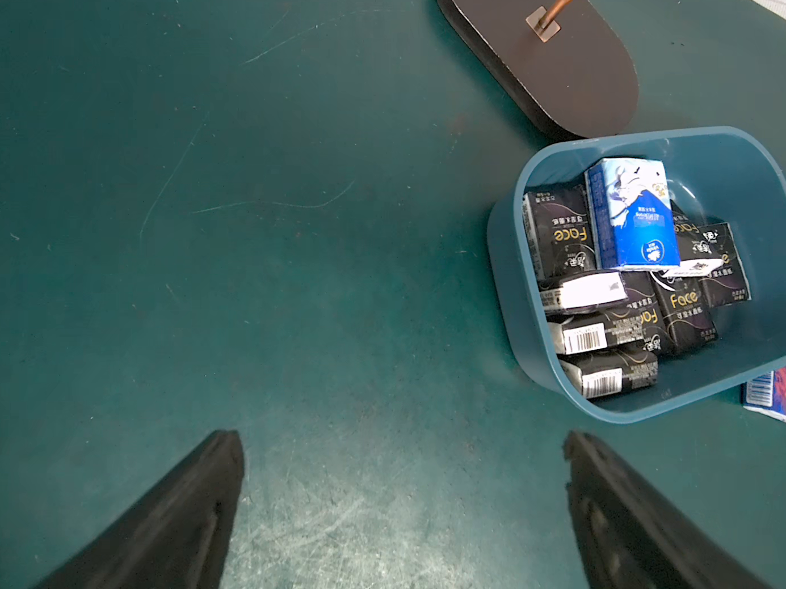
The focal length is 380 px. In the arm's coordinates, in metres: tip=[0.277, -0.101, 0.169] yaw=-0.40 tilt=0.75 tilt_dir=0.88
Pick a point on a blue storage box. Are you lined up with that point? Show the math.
Blue storage box: at (725, 178)
Going straight down, the gripper lands at: (343, 389)
Offset right in the picture ≈ 0.300 m
Offset up in the picture ≈ 0.146 m
Picture right, in the arm's axes = (cos(yaw), sin(yaw)) = (cos(-0.40), sin(-0.40)) = (0.921, -0.389)
Picture up, in the arm's axes = (-sin(yaw), cos(yaw)) = (0.389, 0.921)
Move = offset right × picture right + offset up × picture up = 0.300 × (0.921, -0.389) + 0.146 × (0.389, 0.921) = (0.333, 0.018) m
Goal = tip + move = (0.277, -0.101) + (0.333, 0.018) = (0.610, -0.083) m
Length of the move = √(0.333² + 0.018²) = 0.333 m
Lined up (within 0.02 m)? 0.333 ≥ 0.02, so no
